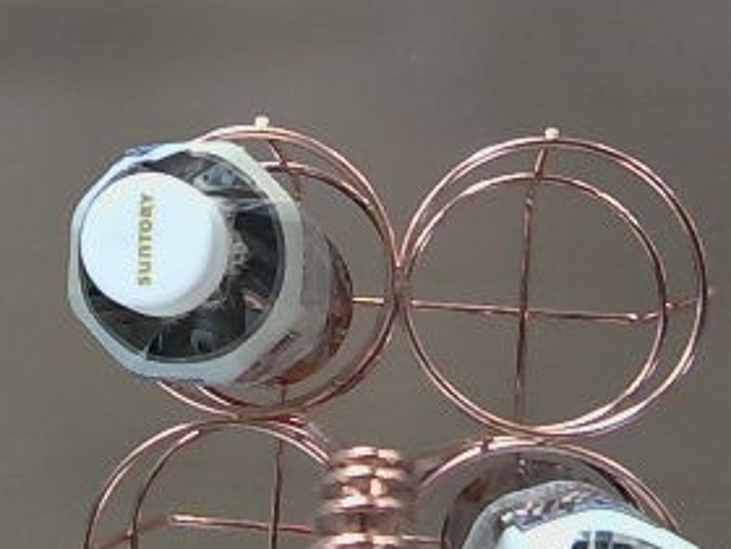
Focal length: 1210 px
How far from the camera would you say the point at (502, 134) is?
59.4 centimetres
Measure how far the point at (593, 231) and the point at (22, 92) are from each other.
29.5 centimetres
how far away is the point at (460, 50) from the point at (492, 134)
4.4 centimetres
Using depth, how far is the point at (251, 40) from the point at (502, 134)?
13.3 centimetres
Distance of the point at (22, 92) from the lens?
61.3 centimetres
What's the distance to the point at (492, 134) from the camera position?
59.4 centimetres
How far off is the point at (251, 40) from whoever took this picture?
60.6 centimetres
